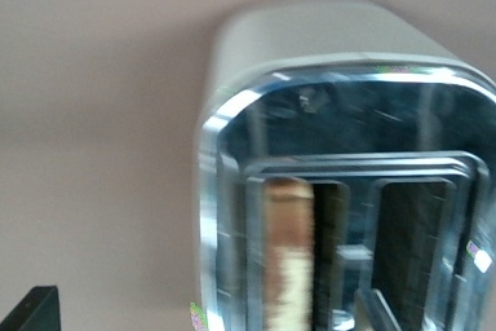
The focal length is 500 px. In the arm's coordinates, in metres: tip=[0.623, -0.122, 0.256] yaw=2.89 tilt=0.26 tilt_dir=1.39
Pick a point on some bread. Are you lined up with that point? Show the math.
Bread: at (286, 278)
Where the gripper would land: (216, 183)
Gap right in the image ≈ 0.034 m
Gap up in the image ≈ -0.056 m
Image right, in the arm's axes = (cos(yaw), sin(yaw)) = (cos(2.89), sin(2.89)) = (-0.969, 0.249)
Image up, in the arm's axes = (-sin(yaw), cos(yaw)) = (-0.249, -0.969)
Move = gap right · image right + gap up · image up = 0.034 · (-0.969, 0.249) + (-0.056) · (-0.249, -0.969) = (-0.019, 0.063) m
Target = tip + move = (0.623, -0.122) + (-0.019, 0.063) = (0.604, -0.059) m
Length of the move = √((-0.019)² + 0.063²) = 0.066 m
Lined up (within 0.02 m)? 0.066 ≥ 0.02, so no
